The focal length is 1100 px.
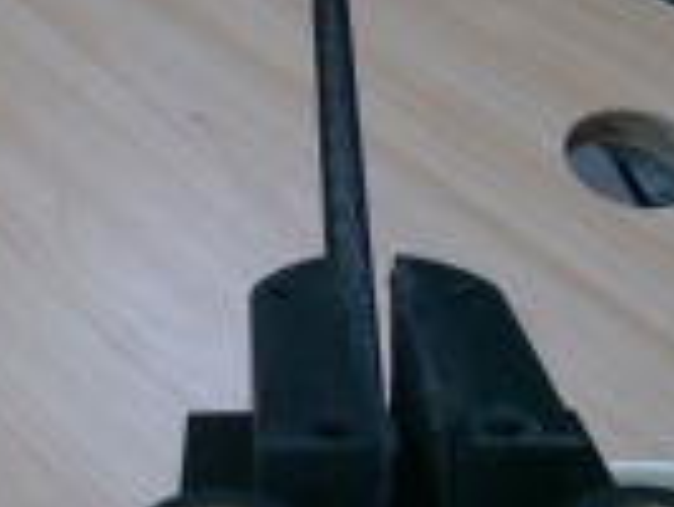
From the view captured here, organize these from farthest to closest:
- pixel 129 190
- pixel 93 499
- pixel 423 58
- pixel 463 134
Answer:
pixel 423 58, pixel 463 134, pixel 129 190, pixel 93 499

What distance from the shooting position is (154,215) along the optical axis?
36.4 centimetres

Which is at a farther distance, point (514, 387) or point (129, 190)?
point (129, 190)

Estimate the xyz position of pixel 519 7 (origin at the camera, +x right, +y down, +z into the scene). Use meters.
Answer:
(0.072, -0.098, 0.448)

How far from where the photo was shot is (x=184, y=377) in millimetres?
322

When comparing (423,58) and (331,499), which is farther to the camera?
(423,58)

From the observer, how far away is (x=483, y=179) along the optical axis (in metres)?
0.383

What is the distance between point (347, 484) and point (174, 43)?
36.7 cm

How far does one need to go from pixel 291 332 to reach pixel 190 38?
352 millimetres

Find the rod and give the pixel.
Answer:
(331,43)

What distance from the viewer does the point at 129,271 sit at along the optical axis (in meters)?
0.348

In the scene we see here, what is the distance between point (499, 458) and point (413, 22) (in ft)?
1.239

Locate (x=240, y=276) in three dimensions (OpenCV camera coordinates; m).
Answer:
(-0.031, 0.007, 0.349)

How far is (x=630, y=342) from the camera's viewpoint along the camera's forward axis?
1.117 feet

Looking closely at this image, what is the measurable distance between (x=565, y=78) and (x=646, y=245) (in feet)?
0.278

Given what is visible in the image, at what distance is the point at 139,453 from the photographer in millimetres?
305

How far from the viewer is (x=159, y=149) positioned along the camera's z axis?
1.262 ft

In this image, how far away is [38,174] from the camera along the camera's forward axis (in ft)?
1.227
